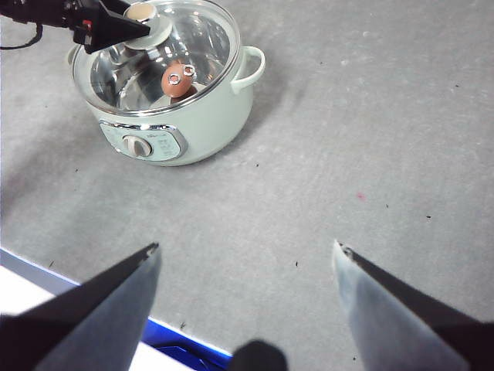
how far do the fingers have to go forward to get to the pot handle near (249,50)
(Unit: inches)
15.9 inches
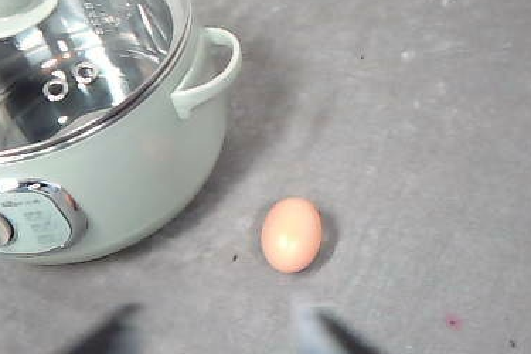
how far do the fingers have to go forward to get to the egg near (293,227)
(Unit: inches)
11.2 inches
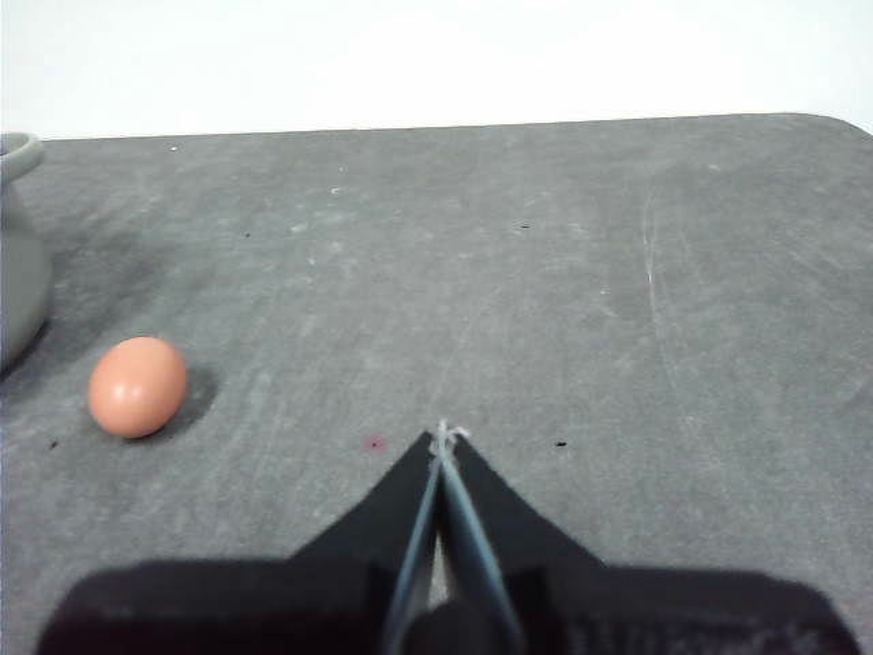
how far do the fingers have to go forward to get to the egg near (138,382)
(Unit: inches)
5.6 inches
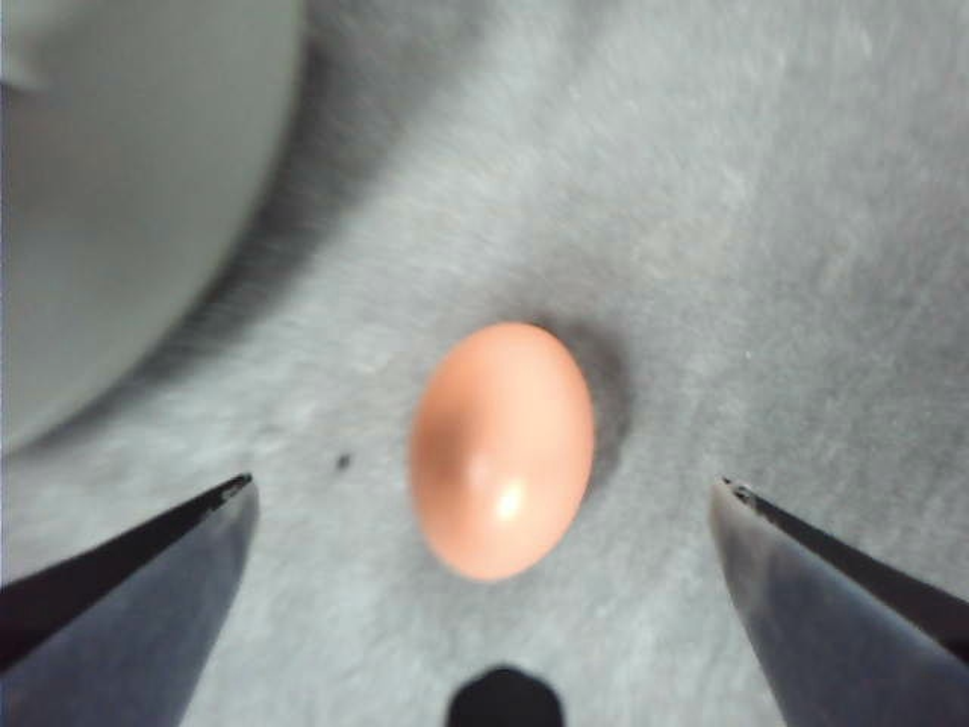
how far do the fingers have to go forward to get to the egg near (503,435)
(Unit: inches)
0.6 inches
